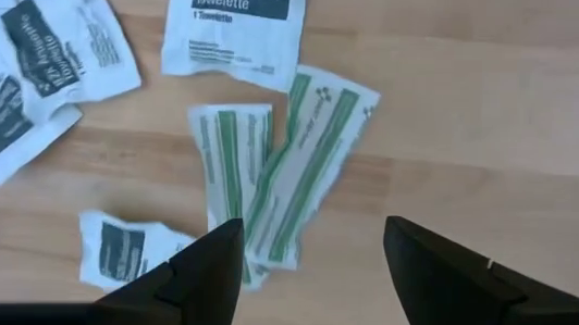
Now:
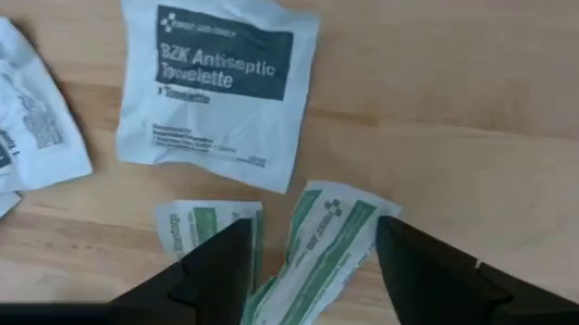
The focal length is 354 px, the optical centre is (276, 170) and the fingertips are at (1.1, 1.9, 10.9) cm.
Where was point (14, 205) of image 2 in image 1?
[77, 121]
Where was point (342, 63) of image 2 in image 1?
out of view
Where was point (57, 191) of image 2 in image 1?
[110, 106]
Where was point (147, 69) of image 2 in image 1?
out of view
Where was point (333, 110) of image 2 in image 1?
[324, 26]
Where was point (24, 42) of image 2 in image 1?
out of view
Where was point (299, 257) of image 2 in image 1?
[301, 137]
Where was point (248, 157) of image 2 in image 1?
[261, 66]
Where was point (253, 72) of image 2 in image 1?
out of view
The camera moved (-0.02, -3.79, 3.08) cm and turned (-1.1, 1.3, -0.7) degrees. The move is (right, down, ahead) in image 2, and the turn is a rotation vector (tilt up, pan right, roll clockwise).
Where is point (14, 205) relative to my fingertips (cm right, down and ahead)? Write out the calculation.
Match in image 1: (77, 121)
Lens distortion: small
Without the rotation = (77, 121) rotated by (1.1, -1.3, 0.7) degrees = (66, 111)
Shift in y = 111 - 205 = -94 px
Pixels from centre = 111 - 170 = -59 px
Depth = (focal length * move down - pixels from centre * move ahead) / shift = (354 * (-3.79) - (-59) * 3.08) / (-94) = (-1341.66 - (-181.72)) / (-94) = -1159.94 / (-94) = 12.3 cm
Right of the camera = (x - centre x) * depth / focal length = (14 - 276) * 12.3 / 354 = -9.1 cm
Down from the camera = (y - centre y) * depth / focal length = (205 - 170) * 12.3 / 354 = 1.2 cm
From the fingertips = (right, down, depth) - fingertips = (-9.1, 1.2, 12.3) - (1.1, 1.9, 10.9) = (-10.2, -0.7, 1.4) cm
Between the fingers? no
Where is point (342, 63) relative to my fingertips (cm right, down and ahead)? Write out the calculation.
Match in image 1: out of view, so can't triangulate
Estimated depth ≈ 8.9 cm
Right of the camera = (x - centre x) * depth / focal length = (342 - 276) * 8.9 / 354 = 1.7 cm
Down from the camera = (y - centre y) * depth / focal length = (63 - 170) * 8.9 / 354 = -2.7 cm
From the fingertips = (right, down, depth) - fingertips = (1.7, -2.7, 8.9) - (1.1, 1.9, 10.9) = (0.6, -4.6, -2.0) cm
Between the fingers? no
